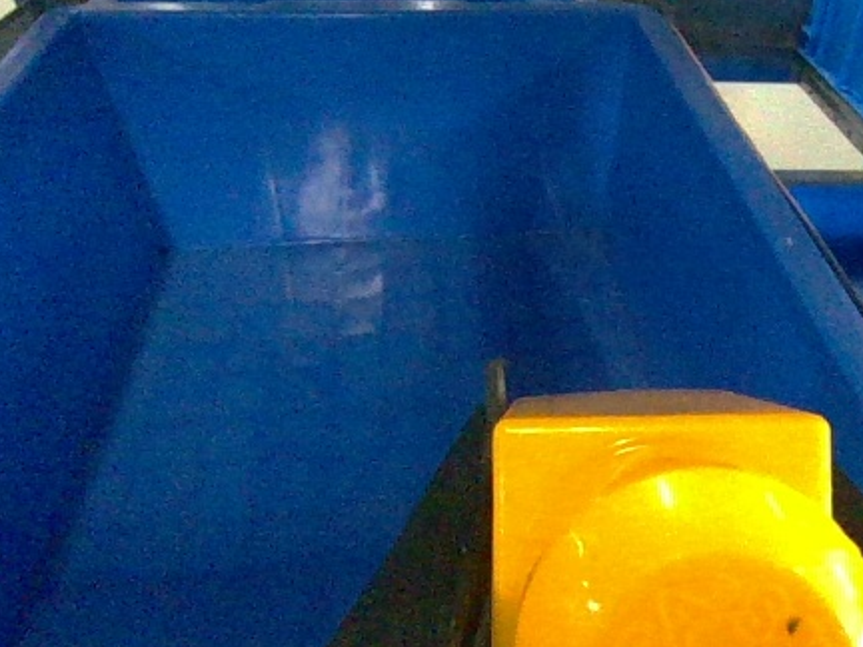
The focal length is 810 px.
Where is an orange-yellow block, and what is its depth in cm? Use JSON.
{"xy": [678, 574], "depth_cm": 5.9}
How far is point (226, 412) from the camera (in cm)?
45.8
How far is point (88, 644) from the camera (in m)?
0.35
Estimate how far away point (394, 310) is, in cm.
52.9
